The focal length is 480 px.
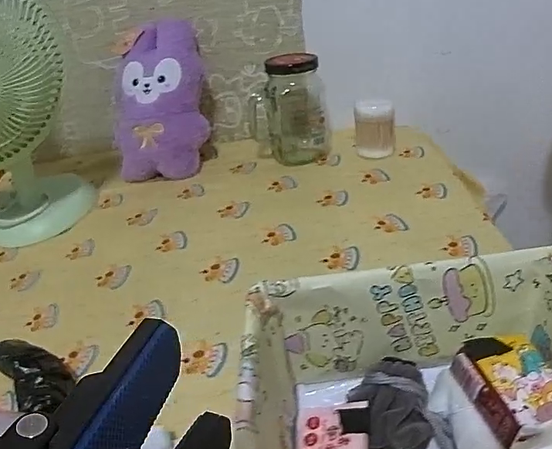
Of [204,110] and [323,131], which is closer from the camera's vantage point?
[323,131]

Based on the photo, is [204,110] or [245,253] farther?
[204,110]

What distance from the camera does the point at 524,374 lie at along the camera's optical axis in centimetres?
23.1

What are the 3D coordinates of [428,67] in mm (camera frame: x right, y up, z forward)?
(233, 245, 688)

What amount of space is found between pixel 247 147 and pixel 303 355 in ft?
1.543

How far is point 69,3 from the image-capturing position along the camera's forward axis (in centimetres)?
62.6

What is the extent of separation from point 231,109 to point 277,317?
50.4 centimetres

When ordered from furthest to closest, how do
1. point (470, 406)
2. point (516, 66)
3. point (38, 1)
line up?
point (516, 66) → point (38, 1) → point (470, 406)

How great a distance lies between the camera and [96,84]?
2.277 ft

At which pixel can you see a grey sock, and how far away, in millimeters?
(396, 406), 254 millimeters

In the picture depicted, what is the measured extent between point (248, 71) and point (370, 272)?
1.654 ft

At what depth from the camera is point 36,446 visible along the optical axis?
2.78 inches

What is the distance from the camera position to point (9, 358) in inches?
12.72

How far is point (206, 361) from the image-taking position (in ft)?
1.184

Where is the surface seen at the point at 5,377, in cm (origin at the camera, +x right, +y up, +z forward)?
(-24.5, -13.6, 35.9)

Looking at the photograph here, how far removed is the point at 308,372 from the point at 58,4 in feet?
2.119

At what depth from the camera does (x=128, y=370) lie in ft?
0.313

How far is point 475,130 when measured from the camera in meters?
0.742
